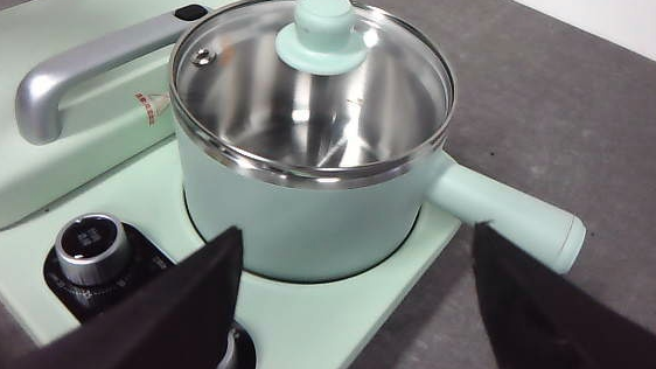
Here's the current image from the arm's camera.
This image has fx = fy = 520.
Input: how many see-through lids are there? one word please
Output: one
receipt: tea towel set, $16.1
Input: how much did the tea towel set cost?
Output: the tea towel set cost $16.1.
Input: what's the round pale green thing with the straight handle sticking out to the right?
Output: a cooking pot
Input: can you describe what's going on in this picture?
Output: a mint green pot with a clear lid sits on a matching green appliance with a silver handle and black and silver controls. it's all on a dark grey surface, and two dark gripper fingers poke in from the bottom of the view.
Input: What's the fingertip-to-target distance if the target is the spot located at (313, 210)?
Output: 131 millimeters
